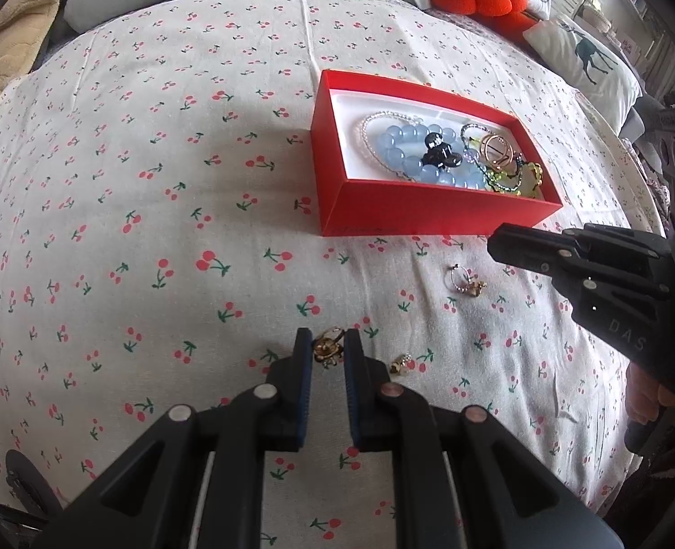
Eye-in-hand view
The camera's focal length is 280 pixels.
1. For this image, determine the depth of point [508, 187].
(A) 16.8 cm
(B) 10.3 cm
(A)
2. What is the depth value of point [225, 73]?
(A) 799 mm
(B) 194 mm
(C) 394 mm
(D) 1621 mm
(B)
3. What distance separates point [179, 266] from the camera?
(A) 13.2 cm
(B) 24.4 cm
(A)
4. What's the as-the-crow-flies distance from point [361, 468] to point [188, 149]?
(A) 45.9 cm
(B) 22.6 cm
(B)
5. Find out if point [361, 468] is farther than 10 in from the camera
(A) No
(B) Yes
(A)
